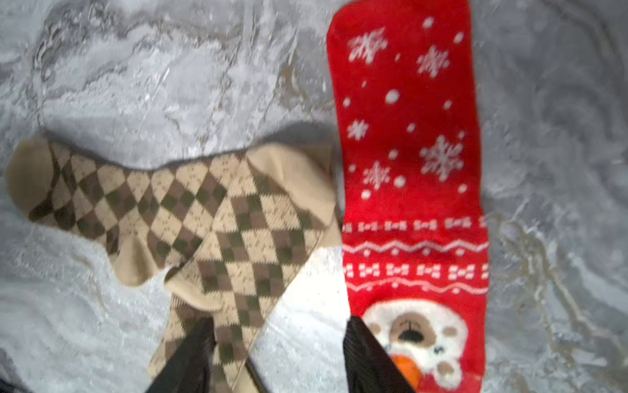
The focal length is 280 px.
[request] please estimate depth for the red sock @ (410, 149)
Answer in a sentence.
[reply] Looking through the camera, the red sock @ (410, 149) is about 17.9 cm away.
[request] Tell me the distance from the viewpoint to the spot at pixel (420, 120). Answer in a sentence.
[reply] The spot at pixel (420, 120) appears at a camera distance of 17.7 cm.
[request] Depth to the spot at pixel (194, 232), please. Answer in a sentence.
[reply] In camera coordinates, the spot at pixel (194, 232) has a depth of 22.0 cm.
